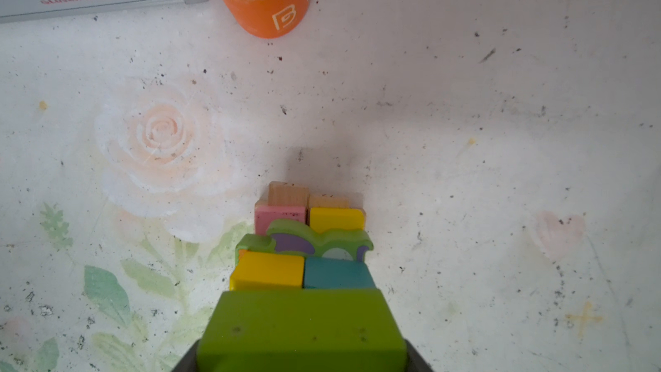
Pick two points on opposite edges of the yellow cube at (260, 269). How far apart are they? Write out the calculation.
Actual size ≈ 3.1 cm
Opposite edges: (234, 269), (303, 269)
Size in the image = 303 - 234 = 69 px
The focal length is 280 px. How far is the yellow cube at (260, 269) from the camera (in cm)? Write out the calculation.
Depth = focal length · actual size / size in the image = 280 · 3.1 / 69 = 12.6 cm
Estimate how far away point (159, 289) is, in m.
0.217
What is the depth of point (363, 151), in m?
0.191
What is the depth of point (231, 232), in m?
0.206
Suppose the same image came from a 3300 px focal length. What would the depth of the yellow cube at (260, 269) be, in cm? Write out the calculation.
Depth = focal length · actual size / size in the image = 3300 · 3.1 / 69 = 148.3 cm
